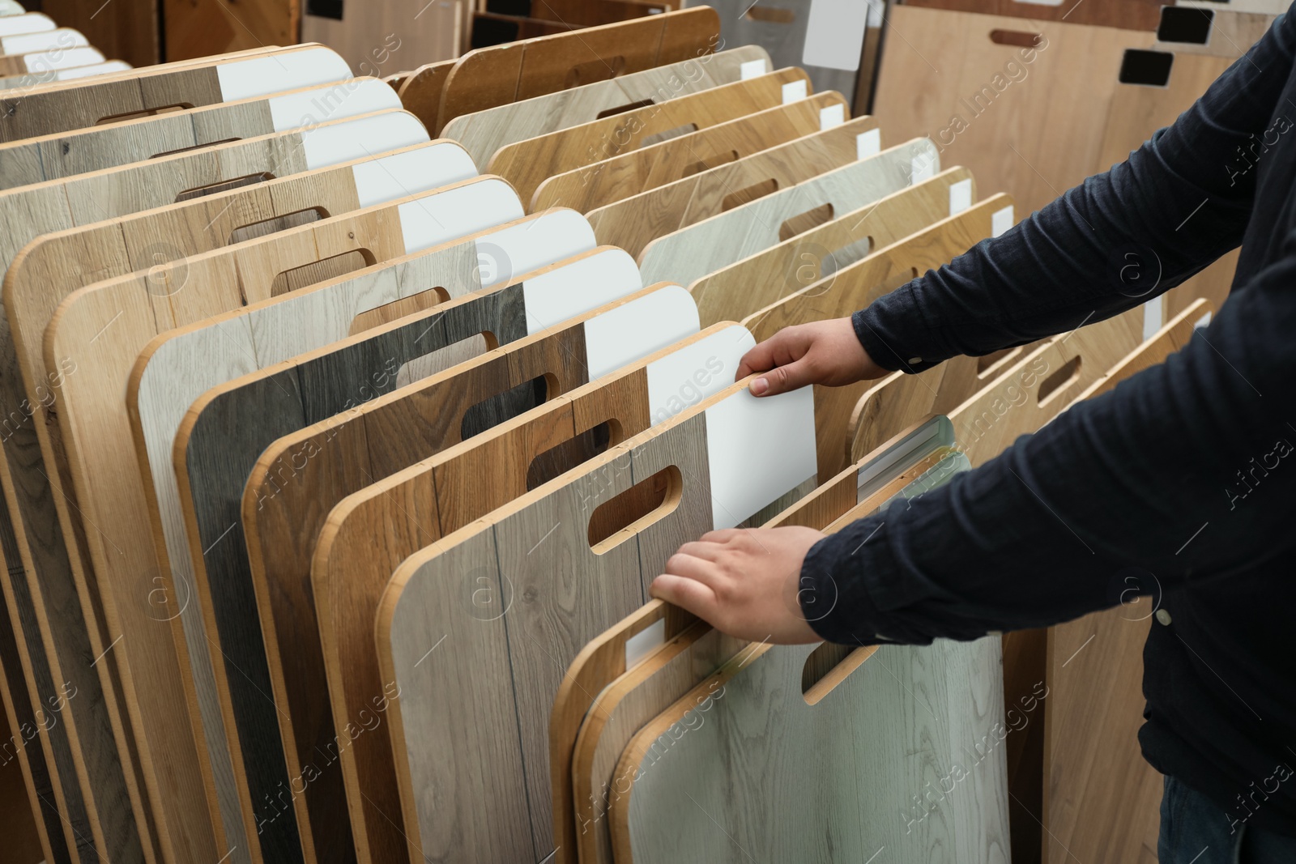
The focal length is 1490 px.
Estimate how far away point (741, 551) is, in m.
1.002
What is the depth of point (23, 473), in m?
1.193
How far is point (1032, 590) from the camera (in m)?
0.890
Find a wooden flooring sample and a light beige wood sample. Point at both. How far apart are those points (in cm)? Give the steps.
Wooden flooring sample: pixel (599, 101), depth: about 168.7 cm
Light beige wood sample: pixel (641, 129), depth: about 161.9 cm
Gap across the image: about 6.6 cm
Depth gap = 168.7 - 161.9 = 6.8 cm
Total distance = sqrt(gap across the image^2 + depth gap^2) = sqrt(6.6^2 + 6.8^2) = 9.5 cm
